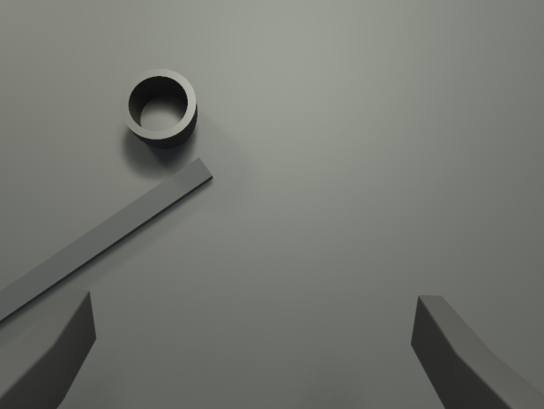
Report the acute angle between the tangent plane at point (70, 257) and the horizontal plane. 0°
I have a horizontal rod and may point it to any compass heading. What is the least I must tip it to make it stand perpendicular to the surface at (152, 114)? 90°
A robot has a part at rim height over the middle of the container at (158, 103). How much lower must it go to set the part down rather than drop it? 1.8 cm
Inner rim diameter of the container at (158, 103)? 2.8 cm
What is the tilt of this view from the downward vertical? 12°
